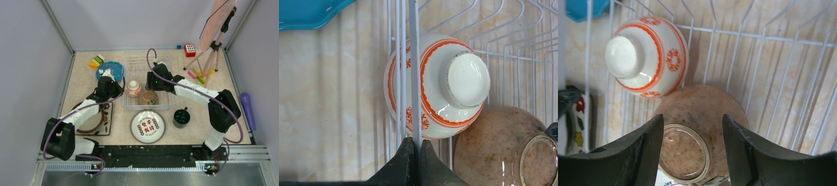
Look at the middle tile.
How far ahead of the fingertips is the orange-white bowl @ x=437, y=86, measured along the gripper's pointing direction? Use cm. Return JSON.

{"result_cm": 5.4}

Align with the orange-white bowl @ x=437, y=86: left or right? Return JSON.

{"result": "right"}

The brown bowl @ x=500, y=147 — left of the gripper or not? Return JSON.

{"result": false}

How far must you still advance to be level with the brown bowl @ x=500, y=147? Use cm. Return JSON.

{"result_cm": 3.4}

